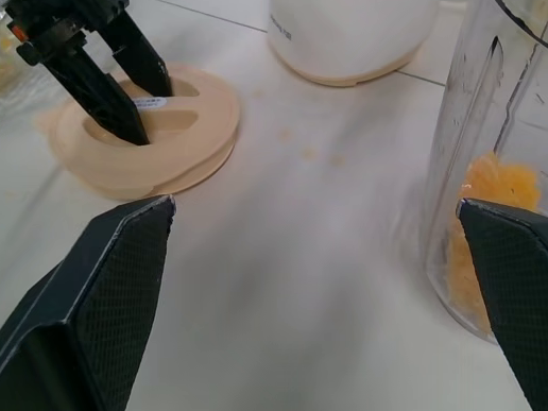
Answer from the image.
Say the depth of the spot at [104, 183]. Round it. Tell me briefly.

The spot at [104, 183] sits about 26 cm away.

how far the spot at [109, 376] from the spot at [137, 332]
Round it. Tell me briefly.

Roughly 1 cm.

Find the distance between the spot at [35, 166] and the spot at [69, 301]. Round it. Tell me briefly.

About 26 cm apart.

Ranking the spot at [340, 181] and the spot at [109, 376] by distance from the camera, which comes out farther? Tell me briefly.

The spot at [340, 181], I'd say.

From where this photo was taken, how far away is the spot at [495, 272]? Round it. Tell me briefly.

It's 9 cm away.

If I drew a straight line from the spot at [340, 181] to the spot at [104, 183], how long would it be? Round it. Tell me briefly.

15 cm or so.

Tell me by how much the spot at [35, 166] is farther from the camera than the spot at [137, 332]. Round it. Tell me briefly.

20 cm more distance.

